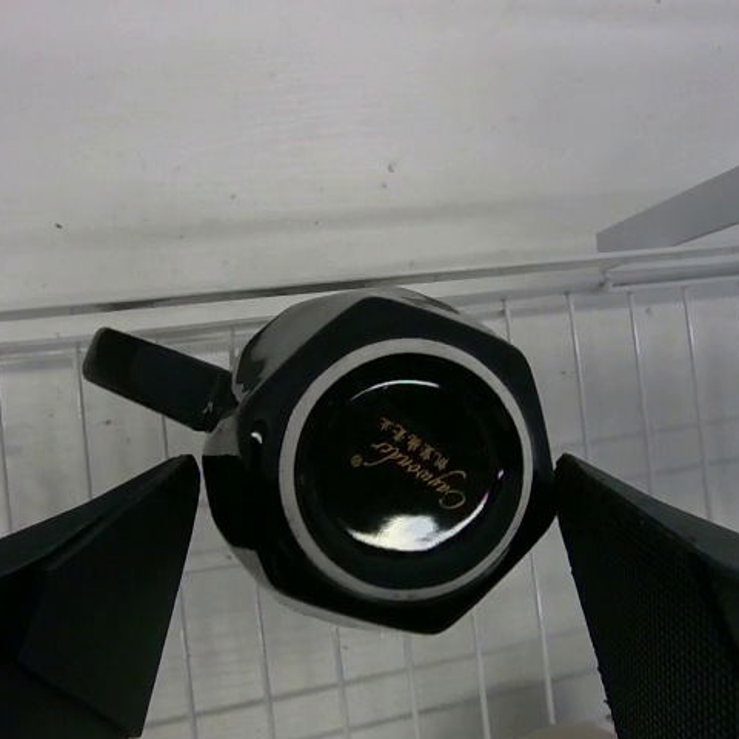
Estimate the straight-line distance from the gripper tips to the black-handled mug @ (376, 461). roughly 3.8 cm
